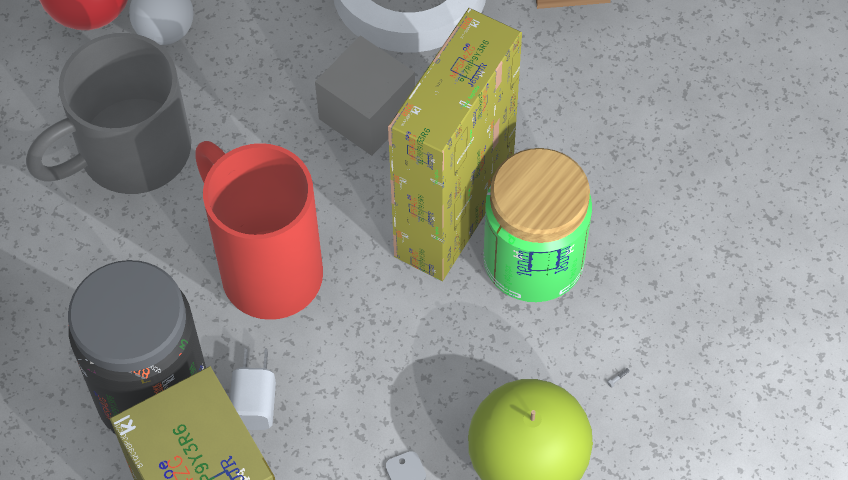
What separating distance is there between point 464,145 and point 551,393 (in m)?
0.156

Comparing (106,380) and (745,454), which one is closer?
(106,380)

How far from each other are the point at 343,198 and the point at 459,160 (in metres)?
0.153

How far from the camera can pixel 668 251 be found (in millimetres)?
1241

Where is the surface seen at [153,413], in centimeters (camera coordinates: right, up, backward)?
(-15.5, -9.9, -108.6)

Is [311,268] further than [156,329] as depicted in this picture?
Yes

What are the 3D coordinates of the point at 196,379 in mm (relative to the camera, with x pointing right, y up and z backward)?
(-131, -81, -1096)

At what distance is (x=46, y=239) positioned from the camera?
1249 millimetres

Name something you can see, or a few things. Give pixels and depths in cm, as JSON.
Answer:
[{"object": "box", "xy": [453, 142], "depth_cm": 109.8}, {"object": "plug", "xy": [254, 394], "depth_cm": 116.6}]

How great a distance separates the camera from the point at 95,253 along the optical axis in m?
1.244

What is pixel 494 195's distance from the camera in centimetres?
115.3

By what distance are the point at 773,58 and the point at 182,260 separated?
428 millimetres

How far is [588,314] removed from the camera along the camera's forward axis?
1.220m

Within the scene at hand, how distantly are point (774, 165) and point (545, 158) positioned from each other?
0.192m

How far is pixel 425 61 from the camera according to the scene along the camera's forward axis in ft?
4.306

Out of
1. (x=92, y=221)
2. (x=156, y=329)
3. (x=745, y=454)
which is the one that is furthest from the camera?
(x=92, y=221)

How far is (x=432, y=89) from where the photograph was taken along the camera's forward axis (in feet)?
3.630

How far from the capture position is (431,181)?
3.687 ft
